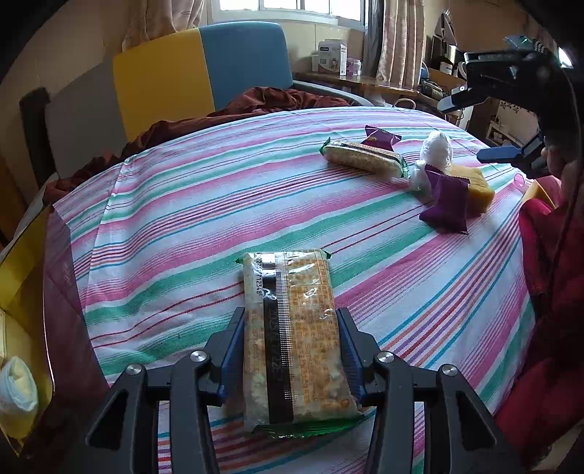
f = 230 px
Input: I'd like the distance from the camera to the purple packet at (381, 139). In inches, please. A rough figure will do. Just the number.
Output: 10
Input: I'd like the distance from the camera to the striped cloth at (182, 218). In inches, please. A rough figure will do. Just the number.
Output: 7
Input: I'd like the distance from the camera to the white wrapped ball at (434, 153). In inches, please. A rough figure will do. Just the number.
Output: 7
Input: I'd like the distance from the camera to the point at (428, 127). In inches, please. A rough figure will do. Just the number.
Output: 16
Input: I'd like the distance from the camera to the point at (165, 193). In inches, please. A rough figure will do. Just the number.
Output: 9
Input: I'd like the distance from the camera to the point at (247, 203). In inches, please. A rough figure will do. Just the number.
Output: 8
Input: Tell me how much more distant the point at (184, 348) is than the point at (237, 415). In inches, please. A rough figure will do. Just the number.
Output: 1
